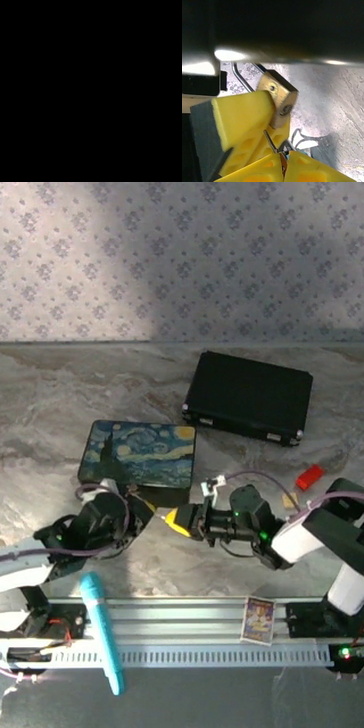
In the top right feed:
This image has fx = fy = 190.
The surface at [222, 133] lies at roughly 11.1 cm from the camera.
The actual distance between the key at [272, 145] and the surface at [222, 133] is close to 3.6 cm.
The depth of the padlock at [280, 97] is 11.0 cm.
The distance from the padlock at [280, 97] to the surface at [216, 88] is 10.4 cm.
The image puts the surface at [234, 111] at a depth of 11.4 cm.
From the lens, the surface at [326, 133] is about 21.9 cm away.
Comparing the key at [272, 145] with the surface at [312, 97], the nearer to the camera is the key at [272, 145].
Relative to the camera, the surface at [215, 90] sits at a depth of 19.3 cm.
